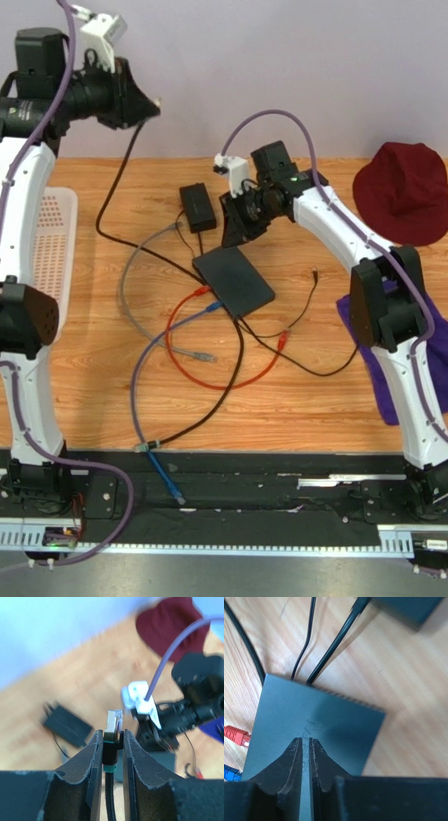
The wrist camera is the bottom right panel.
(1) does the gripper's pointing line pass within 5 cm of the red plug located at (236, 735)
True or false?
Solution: False.
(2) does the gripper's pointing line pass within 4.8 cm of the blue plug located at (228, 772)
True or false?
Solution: False.
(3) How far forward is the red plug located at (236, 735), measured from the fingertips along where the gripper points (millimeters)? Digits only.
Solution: 40
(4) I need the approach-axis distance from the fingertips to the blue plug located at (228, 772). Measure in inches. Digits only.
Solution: 0.7
